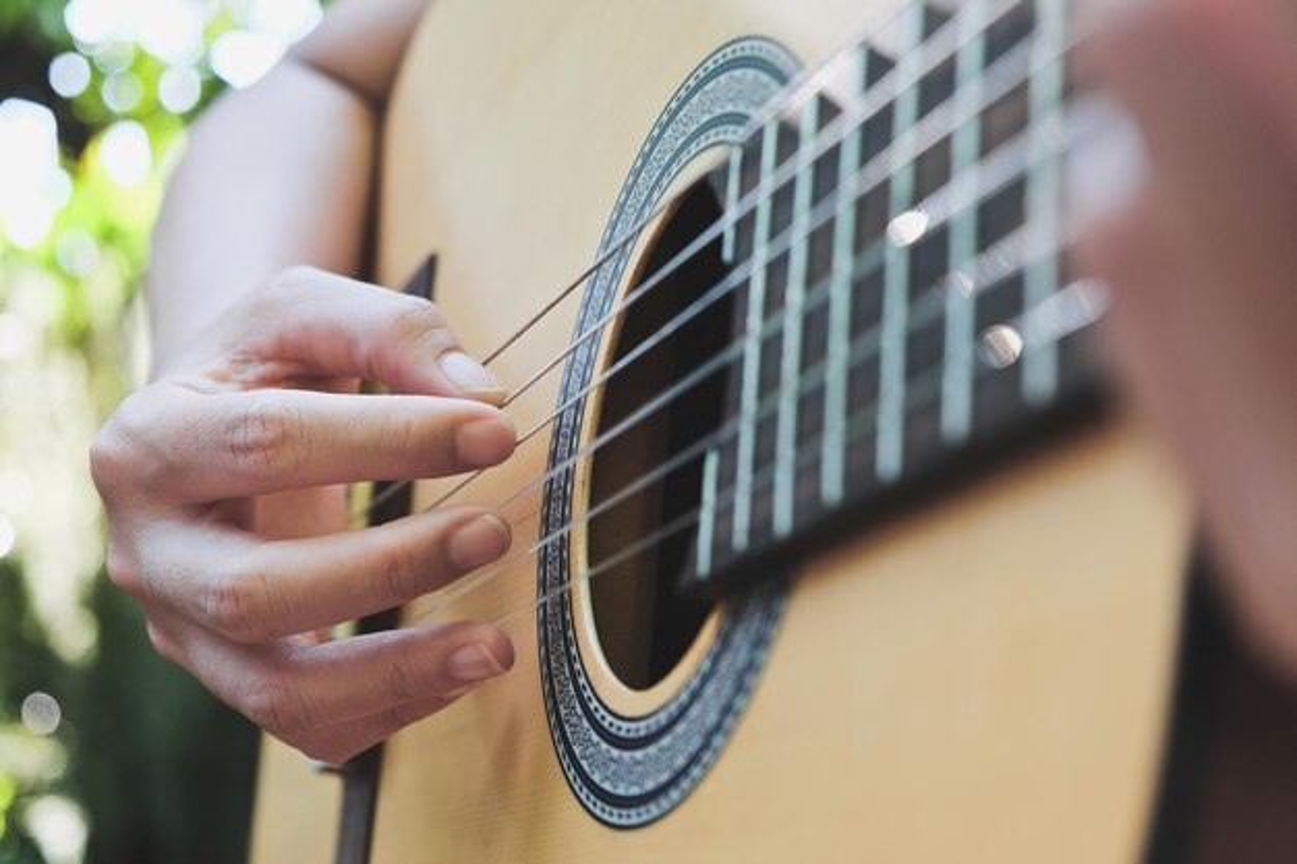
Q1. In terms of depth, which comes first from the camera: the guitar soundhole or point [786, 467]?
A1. The closer one is point [786, 467].

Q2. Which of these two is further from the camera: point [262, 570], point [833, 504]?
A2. Point [262, 570] lies farther out.

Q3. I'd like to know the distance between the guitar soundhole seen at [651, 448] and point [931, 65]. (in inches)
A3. My estimate is 4.5 inches.

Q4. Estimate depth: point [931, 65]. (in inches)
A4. Its depth is about 10.9 inches.

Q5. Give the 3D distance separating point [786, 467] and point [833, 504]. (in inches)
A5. Looks like 0.5 inches.

